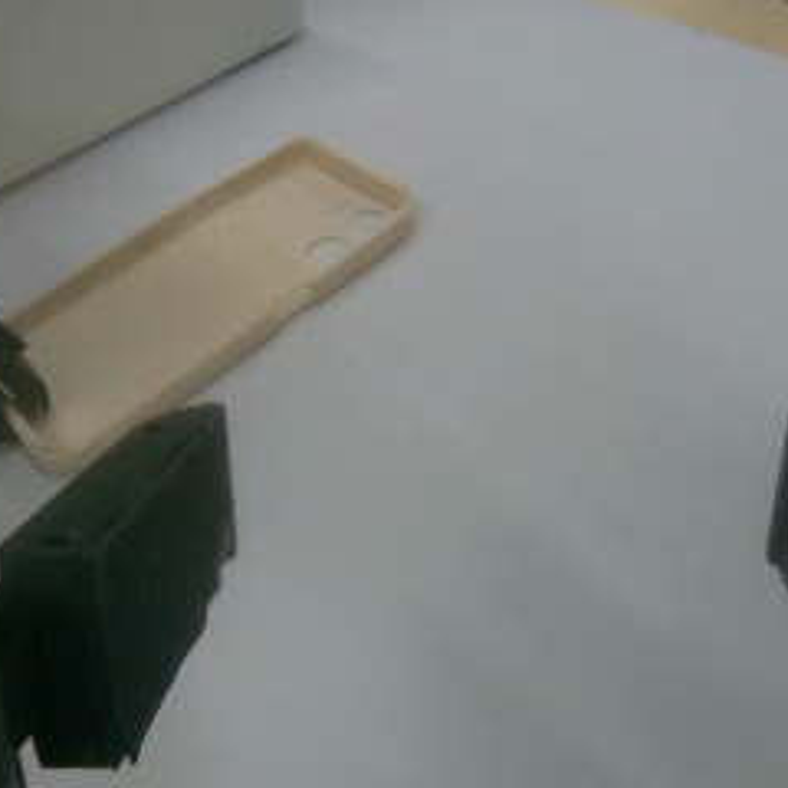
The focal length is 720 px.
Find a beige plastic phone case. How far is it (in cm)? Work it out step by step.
Position in the image: (162, 313)
Endpoints: (10, 417), (373, 175)
Span in the image = sqrt((373 - 10)**2 + (417 - 175)**2) = 436 px
Actual span ~ 16.7 cm
Depth = focal length * actual span / span in the image = 720 * 16.7 / 436 = 27.6 cm
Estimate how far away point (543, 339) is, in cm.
24.6
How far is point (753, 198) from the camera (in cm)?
27.9
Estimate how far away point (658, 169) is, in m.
0.30
